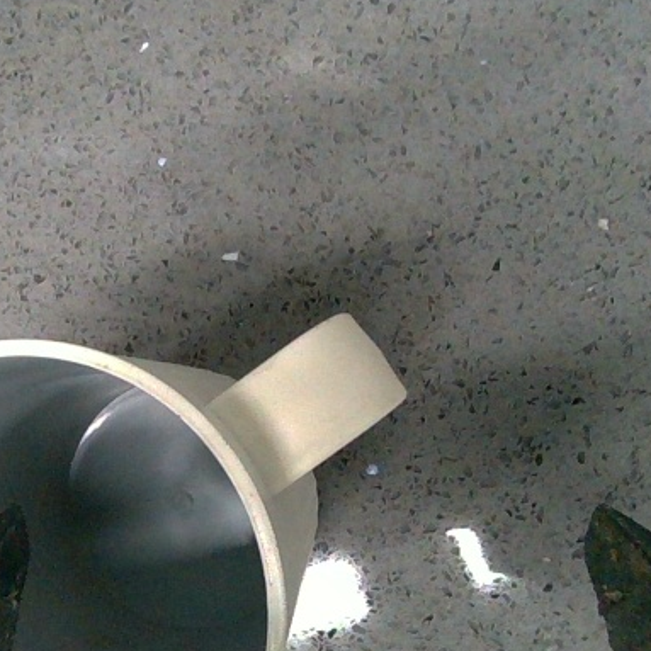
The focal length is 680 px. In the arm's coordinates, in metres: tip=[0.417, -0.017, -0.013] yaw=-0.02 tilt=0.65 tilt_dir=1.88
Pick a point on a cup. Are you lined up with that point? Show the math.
Cup: pixel (160, 480)
Spot straight below the gripper: (292, 521)
Gap right in the image ≈ -0.051 m
Gap up in the image ≈ -0.002 m
Image right, in the arm's axes = (cos(yaw), sin(yaw)) = (cos(-0.02), sin(-0.02)) = (1.000, -0.020)
Image up, in the arm's axes = (-sin(yaw), cos(yaw)) = (0.020, 1.000)
Move = gap right * image right + gap up * image up = -0.051 * (1.000, -0.020) + (-0.002) * (0.020, 1.000) = (-0.051, -0.001) m
New position = tip + move = (0.417, -0.017) + (-0.051, -0.001) = (0.366, -0.018) m
Distance to move = sqrt((-0.051)^2 + (-0.001)^2) = 0.051 m
Lined up (within 0.02 m)? 0.051 >= 0.02, so no
